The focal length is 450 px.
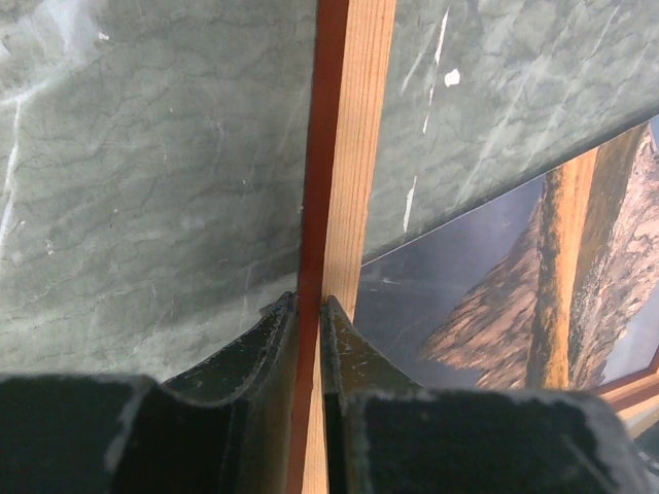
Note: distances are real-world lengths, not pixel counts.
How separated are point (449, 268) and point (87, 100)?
0.153 m

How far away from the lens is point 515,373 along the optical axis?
269 millimetres

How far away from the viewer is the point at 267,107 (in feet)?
0.441

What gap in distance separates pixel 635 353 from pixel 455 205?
252 mm

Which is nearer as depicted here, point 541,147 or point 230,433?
point 230,433

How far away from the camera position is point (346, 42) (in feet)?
0.433

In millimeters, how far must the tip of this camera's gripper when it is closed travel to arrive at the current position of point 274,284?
20

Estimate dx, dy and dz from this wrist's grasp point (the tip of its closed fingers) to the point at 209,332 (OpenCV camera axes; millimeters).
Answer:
(-36, 13, 11)

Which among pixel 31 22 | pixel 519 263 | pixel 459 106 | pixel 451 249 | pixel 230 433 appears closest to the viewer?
pixel 230 433

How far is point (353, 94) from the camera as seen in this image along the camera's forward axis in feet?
0.463

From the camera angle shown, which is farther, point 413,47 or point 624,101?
point 624,101

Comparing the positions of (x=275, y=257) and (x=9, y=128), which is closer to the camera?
(x=9, y=128)

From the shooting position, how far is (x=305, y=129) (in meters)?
0.143

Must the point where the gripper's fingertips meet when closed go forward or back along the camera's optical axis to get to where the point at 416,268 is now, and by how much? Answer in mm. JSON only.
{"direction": "forward", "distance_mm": 43}

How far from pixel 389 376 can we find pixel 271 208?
8.3 centimetres

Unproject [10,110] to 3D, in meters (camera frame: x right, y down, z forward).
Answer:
(-0.076, -0.033, 0.105)

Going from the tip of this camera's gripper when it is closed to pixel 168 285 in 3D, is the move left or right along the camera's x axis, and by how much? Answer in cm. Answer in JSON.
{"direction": "left", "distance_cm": 4.6}

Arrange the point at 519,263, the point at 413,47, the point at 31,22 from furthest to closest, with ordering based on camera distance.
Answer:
the point at 519,263 → the point at 413,47 → the point at 31,22

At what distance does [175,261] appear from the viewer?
142 millimetres

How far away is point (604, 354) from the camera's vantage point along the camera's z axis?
1.033 feet

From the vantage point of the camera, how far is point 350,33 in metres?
0.131

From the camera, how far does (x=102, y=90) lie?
4.41 inches

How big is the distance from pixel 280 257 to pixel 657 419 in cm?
45.8

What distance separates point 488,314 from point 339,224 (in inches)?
4.50

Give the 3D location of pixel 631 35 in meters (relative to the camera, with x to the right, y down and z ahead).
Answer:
(0.135, -0.095, 0.198)

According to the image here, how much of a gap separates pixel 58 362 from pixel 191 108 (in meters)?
0.089

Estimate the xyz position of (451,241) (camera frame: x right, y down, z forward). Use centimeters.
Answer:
(5.3, -0.2, 19.4)
